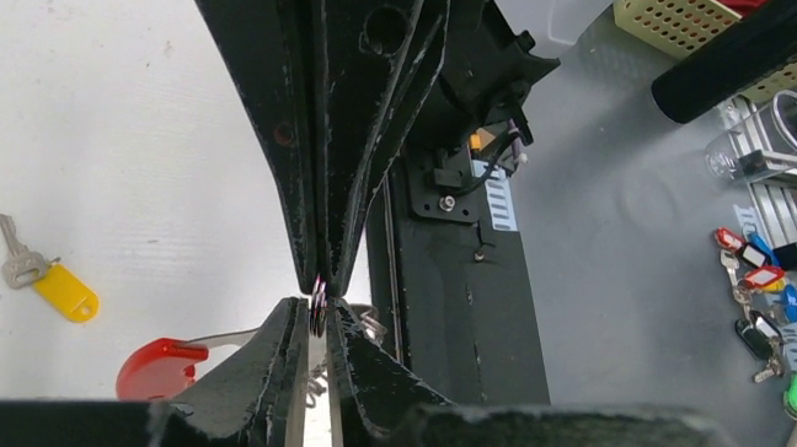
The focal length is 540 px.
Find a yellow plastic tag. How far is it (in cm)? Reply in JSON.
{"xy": [59, 287], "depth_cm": 35.0}
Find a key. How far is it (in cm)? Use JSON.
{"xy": [26, 264], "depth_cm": 34.9}
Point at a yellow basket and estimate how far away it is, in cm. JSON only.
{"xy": [668, 12], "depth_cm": 65.1}
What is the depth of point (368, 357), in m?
0.10
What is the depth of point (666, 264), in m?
0.56
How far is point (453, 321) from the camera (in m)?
0.45
